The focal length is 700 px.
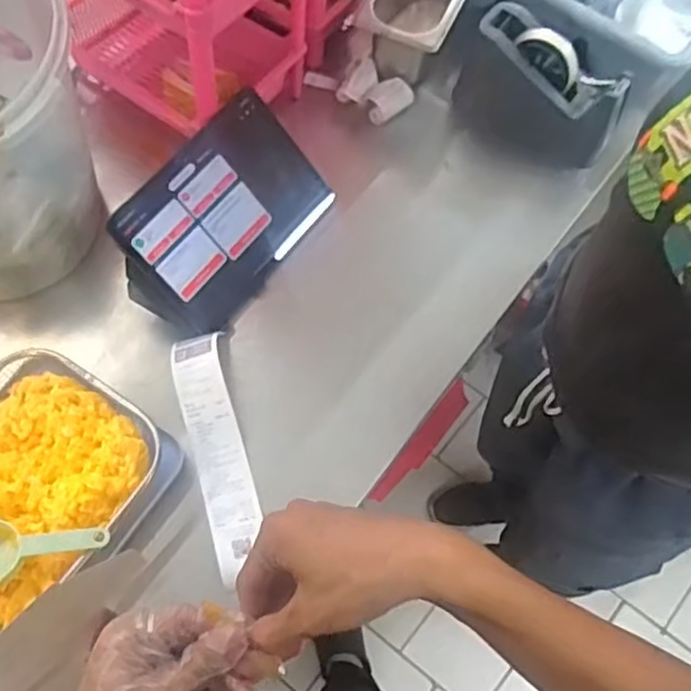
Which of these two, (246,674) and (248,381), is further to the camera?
(248,381)

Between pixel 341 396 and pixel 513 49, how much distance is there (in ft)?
1.536

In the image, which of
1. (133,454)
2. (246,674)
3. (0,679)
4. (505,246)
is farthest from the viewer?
(505,246)

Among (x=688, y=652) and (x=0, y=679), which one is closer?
(x=0, y=679)

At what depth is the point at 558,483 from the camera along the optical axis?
0.836 m

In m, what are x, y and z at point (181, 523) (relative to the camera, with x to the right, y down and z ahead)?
(-0.179, 0.194, 0.723)

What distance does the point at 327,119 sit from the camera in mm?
1006

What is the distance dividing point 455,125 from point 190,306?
456 mm

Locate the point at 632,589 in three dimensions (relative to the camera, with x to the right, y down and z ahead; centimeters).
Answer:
(62.3, 54.4, 154.2)

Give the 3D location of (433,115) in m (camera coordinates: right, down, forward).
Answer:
(0.110, -0.296, 1.012)

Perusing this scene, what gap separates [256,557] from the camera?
397mm

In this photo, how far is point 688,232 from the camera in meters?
0.514

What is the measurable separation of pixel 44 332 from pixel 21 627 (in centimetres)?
40.7

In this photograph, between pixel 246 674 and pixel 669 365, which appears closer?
pixel 246 674

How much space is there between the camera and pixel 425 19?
1.004 meters

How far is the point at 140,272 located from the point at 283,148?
0.231 meters

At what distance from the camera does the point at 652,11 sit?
3.314ft

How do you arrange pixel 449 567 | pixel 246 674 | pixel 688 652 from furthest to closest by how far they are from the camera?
1. pixel 688 652
2. pixel 246 674
3. pixel 449 567

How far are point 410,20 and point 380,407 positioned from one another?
534 mm

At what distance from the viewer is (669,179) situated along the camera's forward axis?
0.518 meters

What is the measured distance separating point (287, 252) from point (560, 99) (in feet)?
1.231

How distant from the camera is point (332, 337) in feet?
2.646

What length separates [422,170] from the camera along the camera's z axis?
3.329 feet
